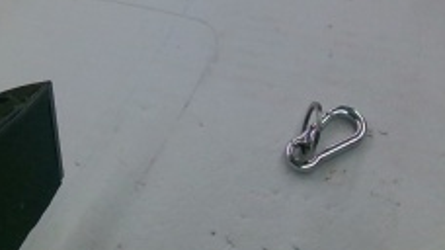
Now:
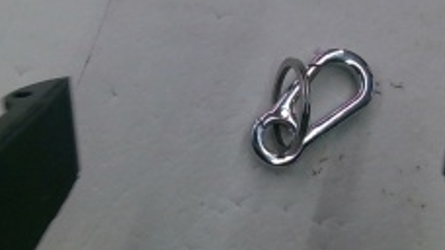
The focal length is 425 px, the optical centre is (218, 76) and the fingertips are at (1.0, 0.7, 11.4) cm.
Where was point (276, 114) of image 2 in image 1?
[303, 139]
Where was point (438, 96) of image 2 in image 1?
[410, 140]
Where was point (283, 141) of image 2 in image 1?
[307, 155]
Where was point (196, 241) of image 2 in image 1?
[246, 212]
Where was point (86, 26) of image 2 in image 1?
[187, 87]
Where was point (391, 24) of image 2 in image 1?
[381, 98]
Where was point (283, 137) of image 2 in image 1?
[307, 153]
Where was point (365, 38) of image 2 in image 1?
[363, 104]
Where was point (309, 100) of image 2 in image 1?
[324, 135]
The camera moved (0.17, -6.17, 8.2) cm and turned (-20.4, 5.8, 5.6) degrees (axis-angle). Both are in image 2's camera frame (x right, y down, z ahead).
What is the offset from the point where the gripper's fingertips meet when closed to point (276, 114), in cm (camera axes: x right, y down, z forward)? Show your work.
Match in image 1: (303, 139)
Lens distortion: small
With the camera's turn undone = (303, 139) rotated by (20.4, -5.8, -5.6) degrees = (258, -20)
Disparity in y = -20 − 114 = -134 px
Pixels from centre = -20 − 76 = -96 px
Depth = (focal length × move down − pixels from centre × move ahead) ÷ disparity = (425 × (-6.17) − (-96) × 8.2) ÷ (-134) = (-2622.25 − (-787.2)) ÷ (-134) = -1835.05 ÷ (-134) = 13.7 cm
Right of the camera = (x − centre x) × depth ÷ focal length = (276 − 218) × 13.7 ÷ 425 = 1.9 cm
Down from the camera = (y − centre y) × depth ÷ focal length = (114 − 76) × 13.7 ÷ 425 = 1.2 cm
From the fingertips = (right, down, depth) − fingertips = (1.9, 1.2, 13.7) − (1.0, 0.7, 11.4) = (0.9, 0.5, 2.3) cm
Between the fingers? no
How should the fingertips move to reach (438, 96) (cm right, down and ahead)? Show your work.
Match in image 1: (410, 140)
Lens distortion: small
With the camera's turn undone = (410, 140) rotated by (20.4, -5.8, -5.6) degrees = (361, -29)
Disparity in y = -29 − 96 = -125 px
Pixels from centre = -29 − 76 = -105 px
Depth = (focal length × move down − pixels from centre × move ahead) ÷ disparity = (425 × (-6.17) − (-105) × 8.2) ÷ (-125) = (-2622.25 − (-861)) ÷ (-125) = -1761.25 ÷ (-125) = 14.1 cm
Right of the camera = (x − centre x) × depth ÷ focal length = (438 − 218) × 14.1 ÷ 425 = 7.3 cm
Down from the camera = (y − centre y) × depth ÷ focal length = (96 − 76) × 14.1 ÷ 425 = 0.7 cm
From the fingertips = (right, down, depth) − fingertips = (7.3, 0.7, 14.1) − (1.0, 0.7, 11.4) = (6.3, 0.0, 2.7) cm
Between the fingers? no
